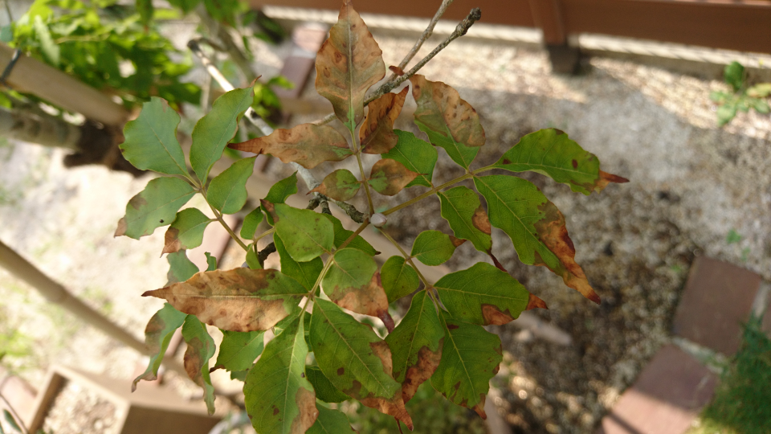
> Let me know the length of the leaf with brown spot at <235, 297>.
It comes to about 6.9 centimetres.
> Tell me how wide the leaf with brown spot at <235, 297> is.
It's about 2.6 centimetres across.
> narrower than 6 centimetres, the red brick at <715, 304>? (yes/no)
No
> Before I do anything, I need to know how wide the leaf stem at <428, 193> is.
It measures about 0.2 centimetres.
